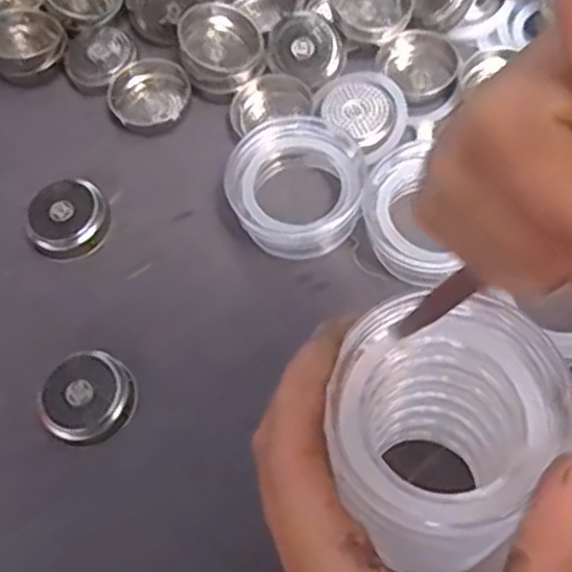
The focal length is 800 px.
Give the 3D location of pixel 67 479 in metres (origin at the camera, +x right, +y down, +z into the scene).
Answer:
(-0.098, 0.087, 0.369)

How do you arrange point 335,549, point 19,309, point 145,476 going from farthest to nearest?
point 19,309 > point 145,476 > point 335,549

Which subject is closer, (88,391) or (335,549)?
(335,549)

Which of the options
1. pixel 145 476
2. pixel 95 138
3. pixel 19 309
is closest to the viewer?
pixel 145 476

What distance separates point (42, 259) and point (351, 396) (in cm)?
23.7

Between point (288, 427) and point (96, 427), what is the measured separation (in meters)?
0.186

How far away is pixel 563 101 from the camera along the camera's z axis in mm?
127

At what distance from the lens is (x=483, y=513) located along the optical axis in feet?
0.712

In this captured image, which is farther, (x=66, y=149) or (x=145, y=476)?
(x=66, y=149)

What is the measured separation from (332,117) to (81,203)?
0.463ft

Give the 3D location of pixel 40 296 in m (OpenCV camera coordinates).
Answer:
(-0.123, 0.005, 0.409)

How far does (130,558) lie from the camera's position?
1.139 ft

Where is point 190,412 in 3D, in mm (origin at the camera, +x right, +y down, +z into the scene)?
(-44, 59, 379)

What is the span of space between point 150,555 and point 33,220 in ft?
0.591

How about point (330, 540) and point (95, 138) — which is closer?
point (330, 540)

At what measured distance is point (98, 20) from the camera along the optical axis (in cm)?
47.2

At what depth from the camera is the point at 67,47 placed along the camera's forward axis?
0.475 meters

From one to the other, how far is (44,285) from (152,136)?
4.04 inches

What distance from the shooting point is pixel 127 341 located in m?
0.396

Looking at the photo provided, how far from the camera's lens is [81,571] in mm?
349

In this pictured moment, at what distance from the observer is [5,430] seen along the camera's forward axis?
15.05 inches

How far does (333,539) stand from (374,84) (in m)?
0.289

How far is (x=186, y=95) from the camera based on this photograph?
453 mm
